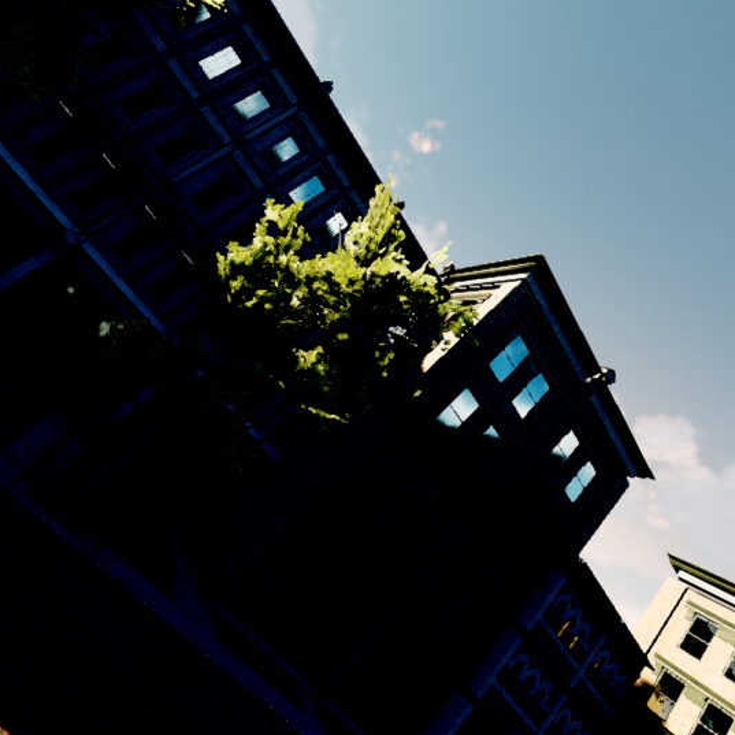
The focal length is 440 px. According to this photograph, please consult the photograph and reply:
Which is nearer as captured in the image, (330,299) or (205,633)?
(330,299)

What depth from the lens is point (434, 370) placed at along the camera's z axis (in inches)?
567

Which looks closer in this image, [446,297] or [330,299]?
[330,299]

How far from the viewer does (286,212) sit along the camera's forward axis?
8.90 metres

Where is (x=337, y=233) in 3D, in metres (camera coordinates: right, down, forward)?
(-1.13, -5.35, 17.17)

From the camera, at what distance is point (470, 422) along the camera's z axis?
15.5 metres

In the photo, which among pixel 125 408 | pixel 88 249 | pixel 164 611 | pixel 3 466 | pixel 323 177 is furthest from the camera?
pixel 323 177

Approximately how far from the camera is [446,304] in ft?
34.1

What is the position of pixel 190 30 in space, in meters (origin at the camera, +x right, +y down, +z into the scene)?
(-5.86, -11.31, 14.41)

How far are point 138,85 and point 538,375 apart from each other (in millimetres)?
17107

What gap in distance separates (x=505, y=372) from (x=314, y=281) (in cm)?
991

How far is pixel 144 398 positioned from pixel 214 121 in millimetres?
9736

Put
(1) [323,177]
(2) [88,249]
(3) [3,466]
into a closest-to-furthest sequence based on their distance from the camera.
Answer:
(3) [3,466] → (2) [88,249] → (1) [323,177]

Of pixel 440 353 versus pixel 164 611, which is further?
pixel 440 353

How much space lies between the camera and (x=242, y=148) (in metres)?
15.3

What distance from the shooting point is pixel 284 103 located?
15.7 meters

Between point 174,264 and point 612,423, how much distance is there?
59.7 feet

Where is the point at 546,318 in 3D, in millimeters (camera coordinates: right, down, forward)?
(6861, -1903, 16274)

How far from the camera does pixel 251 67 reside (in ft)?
50.2

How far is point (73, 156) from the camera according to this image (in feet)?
44.5

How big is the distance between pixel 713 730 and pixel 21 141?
32257mm

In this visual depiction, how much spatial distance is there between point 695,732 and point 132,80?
3189 cm

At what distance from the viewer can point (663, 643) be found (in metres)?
20.6
